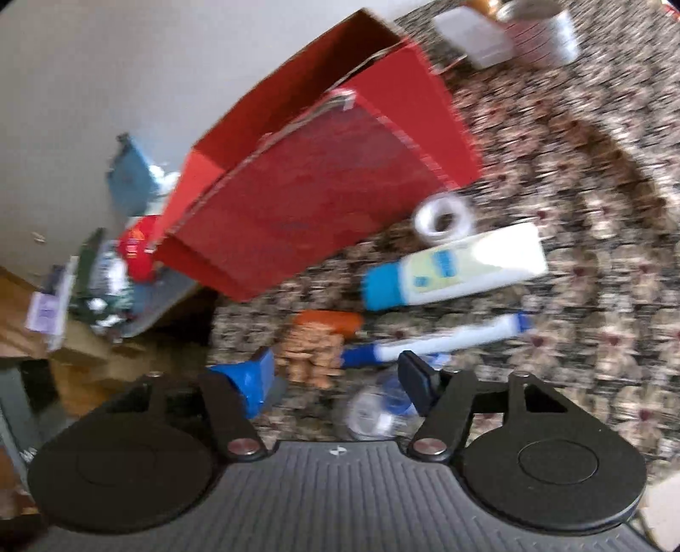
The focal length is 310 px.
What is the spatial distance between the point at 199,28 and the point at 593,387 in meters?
0.840

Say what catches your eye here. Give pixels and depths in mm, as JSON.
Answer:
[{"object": "marker", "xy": [446, 337], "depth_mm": 178}, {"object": "red box", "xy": [322, 204], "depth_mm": 242}, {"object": "pine cone", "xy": [314, 352], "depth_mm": 221}, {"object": "white block", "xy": [480, 38], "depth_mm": 236}]

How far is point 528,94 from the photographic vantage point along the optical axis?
0.213 meters

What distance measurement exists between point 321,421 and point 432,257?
140 mm

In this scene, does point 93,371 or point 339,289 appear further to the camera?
point 93,371

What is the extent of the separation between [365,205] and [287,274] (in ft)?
0.363

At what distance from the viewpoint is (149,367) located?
39.60 inches

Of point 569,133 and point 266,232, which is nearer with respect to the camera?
point 569,133

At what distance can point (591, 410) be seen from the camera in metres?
0.114

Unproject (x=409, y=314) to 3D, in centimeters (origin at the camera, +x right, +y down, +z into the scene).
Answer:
(4.7, 2.5, 21.1)

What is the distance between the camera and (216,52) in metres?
0.550

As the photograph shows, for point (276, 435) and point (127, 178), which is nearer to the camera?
point (276, 435)

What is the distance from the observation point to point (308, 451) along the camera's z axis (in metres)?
0.055

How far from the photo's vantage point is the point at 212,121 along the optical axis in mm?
714

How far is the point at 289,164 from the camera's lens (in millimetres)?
208

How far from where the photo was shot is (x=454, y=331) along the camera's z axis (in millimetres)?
177

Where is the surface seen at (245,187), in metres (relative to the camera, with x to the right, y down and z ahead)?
(-0.069, -0.066, 0.219)

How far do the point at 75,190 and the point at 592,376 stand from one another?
1397 millimetres
